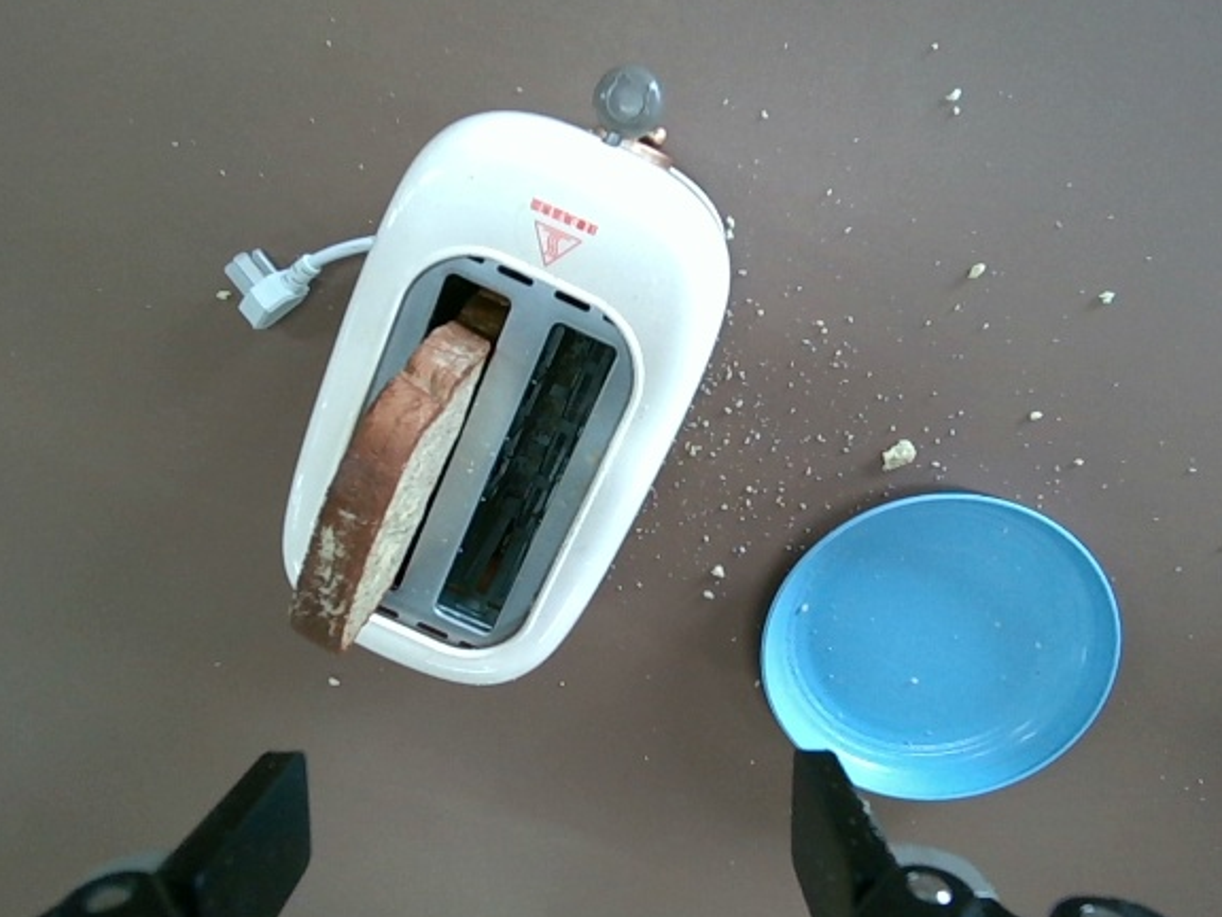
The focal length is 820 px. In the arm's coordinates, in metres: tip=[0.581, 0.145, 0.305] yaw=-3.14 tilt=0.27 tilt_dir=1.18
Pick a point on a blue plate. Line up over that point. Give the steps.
Blue plate: at (945, 633)
Spot straight below the gripper: (619, 490)
Offset right in the picture ≈ 0.177 m
Offset up in the picture ≈ -0.146 m
Picture right, in the arm's axes = (cos(yaw), sin(yaw)) = (cos(-3.14), sin(-3.14)) = (-1.000, -0.002)
Picture up, in the arm's axes = (-sin(yaw), cos(yaw)) = (0.002, -1.000)
Move = offset right * picture right + offset up * picture up = 0.177 * (-1.000, -0.002) + (-0.146) * (0.002, -1.000) = (-0.177, 0.146) m
New position = tip + move = (0.581, 0.145) + (-0.177, 0.146) = (0.404, 0.291) m
Distance to move = sqrt((-0.177)^2 + 0.146^2) = 0.229 m
Lined up before moving (within 0.02 m)? 0.229 >= 0.02, so no
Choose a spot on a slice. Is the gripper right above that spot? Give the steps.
Slice: at (402, 442)
Spot straight below the gripper: (619, 490)
Offset right in the picture ≈ -0.058 m
Offset up in the picture ≈ 0.039 m
Picture right, in the arm's axes = (cos(yaw), sin(yaw)) = (cos(-3.14), sin(-3.14)) = (-1.000, -0.002)
Picture up, in the arm's axes = (-sin(yaw), cos(yaw)) = (0.002, -1.000)
Move = offset right * picture right + offset up * picture up = -0.058 * (-1.000, -0.002) + 0.039 * (0.002, -1.000) = (0.058, -0.039) m
New position = tip + move = (0.581, 0.145) + (0.058, -0.039) = (0.639, 0.106) m
Distance to move = sqrt(0.058^2 + (-0.039)^2) = 0.070 m
Lined up (within 0.02 m)? 0.070 >= 0.02, so no
